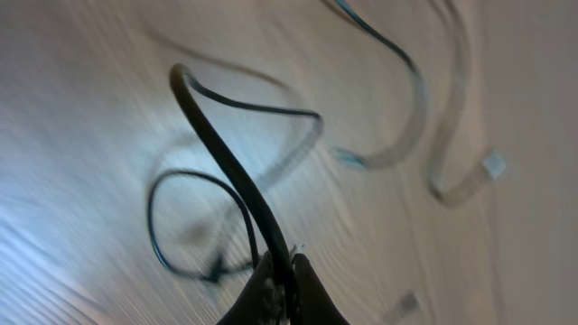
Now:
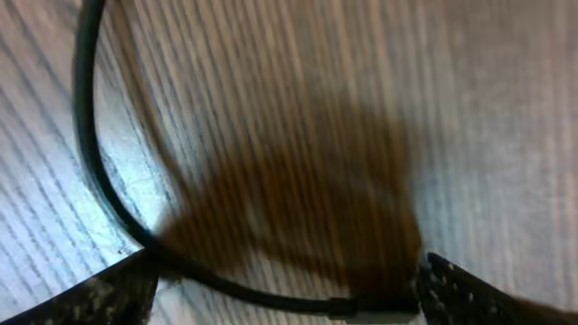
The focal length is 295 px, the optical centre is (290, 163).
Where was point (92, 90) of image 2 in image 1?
out of view
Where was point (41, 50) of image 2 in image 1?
out of view
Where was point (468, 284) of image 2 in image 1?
on the gripper
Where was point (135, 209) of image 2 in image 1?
out of view
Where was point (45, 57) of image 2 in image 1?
out of view
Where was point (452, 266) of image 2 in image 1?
on the gripper
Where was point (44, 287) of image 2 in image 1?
out of view
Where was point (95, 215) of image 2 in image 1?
out of view
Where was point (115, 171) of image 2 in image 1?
out of view
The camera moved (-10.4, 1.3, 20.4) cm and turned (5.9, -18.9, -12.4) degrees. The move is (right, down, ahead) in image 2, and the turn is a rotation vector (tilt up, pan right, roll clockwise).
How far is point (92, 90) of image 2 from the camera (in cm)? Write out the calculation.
In image 1: out of view, so can't triangulate
Estimated depth ≈ 8.8 cm
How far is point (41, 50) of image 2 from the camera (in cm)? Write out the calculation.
In image 1: out of view, so can't triangulate
Estimated depth ≈ 8.6 cm
